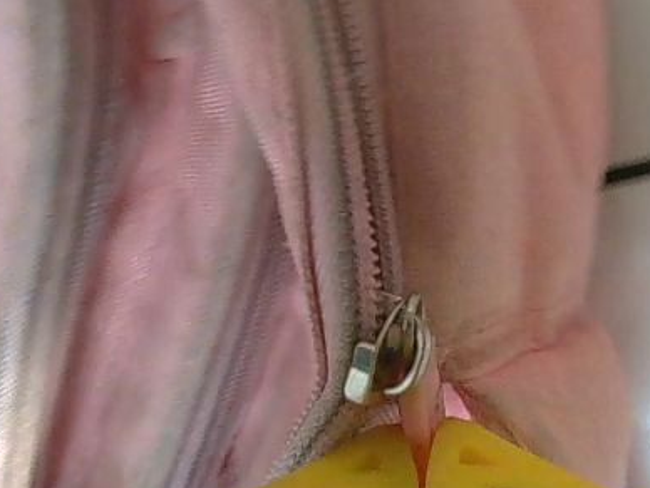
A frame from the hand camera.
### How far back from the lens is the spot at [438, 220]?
Approx. 9.6 cm.

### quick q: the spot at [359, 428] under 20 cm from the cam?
Yes.

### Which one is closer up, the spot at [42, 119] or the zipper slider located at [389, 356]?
The zipper slider located at [389, 356].

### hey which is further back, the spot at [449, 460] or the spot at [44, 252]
The spot at [44, 252].

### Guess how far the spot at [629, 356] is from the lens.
Approx. 13.9 cm.

